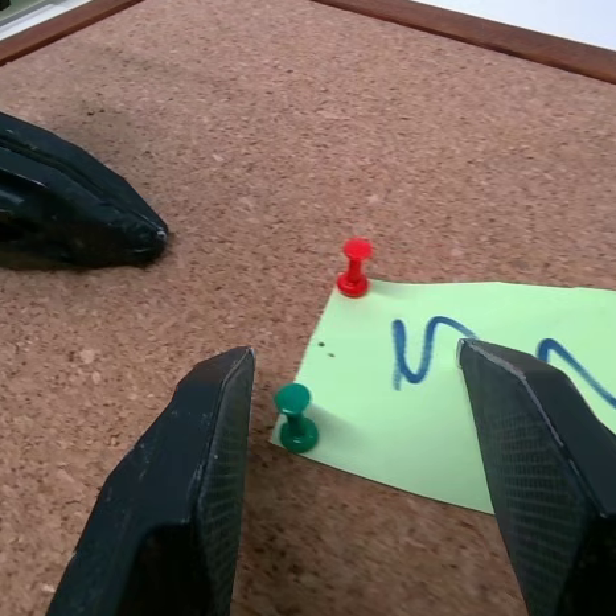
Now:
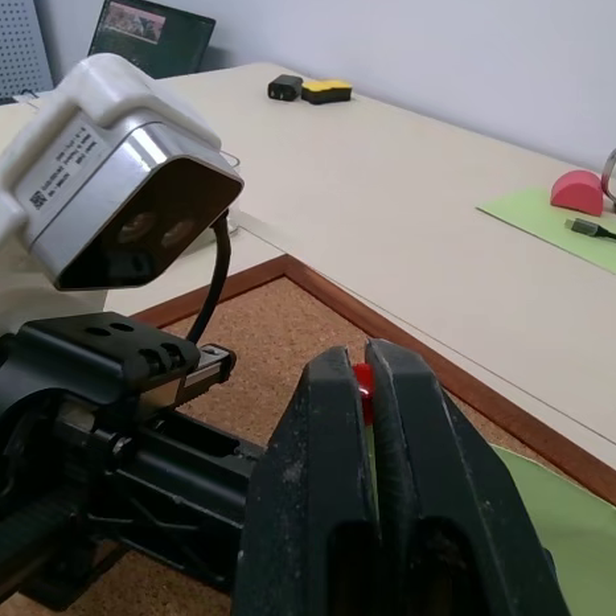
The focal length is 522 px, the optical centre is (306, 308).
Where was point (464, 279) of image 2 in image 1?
out of view
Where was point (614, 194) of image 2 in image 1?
out of view
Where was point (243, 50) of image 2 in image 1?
out of view
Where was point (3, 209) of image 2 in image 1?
out of view
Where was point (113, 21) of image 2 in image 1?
out of view
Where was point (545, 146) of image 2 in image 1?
out of view
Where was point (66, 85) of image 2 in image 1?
out of view
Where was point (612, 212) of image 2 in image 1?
out of view
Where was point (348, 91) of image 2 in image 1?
out of view
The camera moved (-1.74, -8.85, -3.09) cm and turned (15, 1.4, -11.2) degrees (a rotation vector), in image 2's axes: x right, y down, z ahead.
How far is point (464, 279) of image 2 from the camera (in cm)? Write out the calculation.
Same point in image 1: out of view, so can't triangulate
Depth ≈ 37.6 cm
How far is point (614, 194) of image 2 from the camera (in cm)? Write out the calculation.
Same point in image 1: out of view, so can't triangulate
Depth ≈ 52.1 cm
